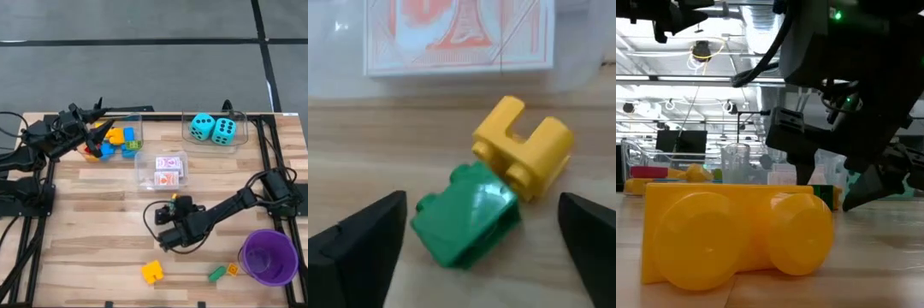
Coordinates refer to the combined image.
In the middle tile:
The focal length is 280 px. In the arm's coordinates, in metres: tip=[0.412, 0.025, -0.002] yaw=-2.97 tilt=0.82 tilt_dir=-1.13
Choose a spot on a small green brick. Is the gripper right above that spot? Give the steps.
Small green brick: pixel (466, 215)
Spot straight below the gripper: (484, 202)
Offset right in the picture ≈ -0.003 m
Offset up in the picture ≈ -0.009 m
Picture right, in the arm's axes = (cos(yaw), sin(yaw)) = (cos(-2.97), sin(-2.97)) = (-0.985, -0.171)
Picture up, in the arm's axes = (-sin(yaw), cos(yaw)) = (0.171, -0.985)
Move = offset right × picture right + offset up × picture up = -0.003 × (-0.985, -0.171) + (-0.009) × (0.171, -0.985) = (0.001, 0.009) m
Target = tip + move = (0.412, 0.025) + (0.001, 0.009) = (0.413, 0.034) m
Distance to move = √(0.001² + 0.009²) = 0.009 m
Lined up (within 0.02 m)? 0.009 < 0.02, so yes
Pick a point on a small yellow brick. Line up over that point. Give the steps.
Small yellow brick: pixel (527, 150)
Spot straight below the gripper: (484, 202)
Offset right in the picture ≈ 0.018 m
Offset up in the picture ≈ 0.012 m
Picture right, in the arm's axes = (cos(yaw), sin(yaw)) = (cos(-2.97), sin(-2.97)) = (-0.985, -0.171)
Picture up, in the arm's axes = (-sin(yaw), cos(yaw)) = (0.171, -0.985)
Move = offset right × picture right + offset up × picture up = 0.018 × (-0.985, -0.171) + 0.012 × (0.171, -0.985) = (-0.016, -0.015) m
Target = tip + move = (0.412, 0.025) + (-0.016, -0.015) = (0.396, 0.010) m
Distance to move = √((-0.016)² + (-0.015)²) = 0.022 m
Already lined up (within 0.02 m)? 0.022 ≥ 0.02, so no
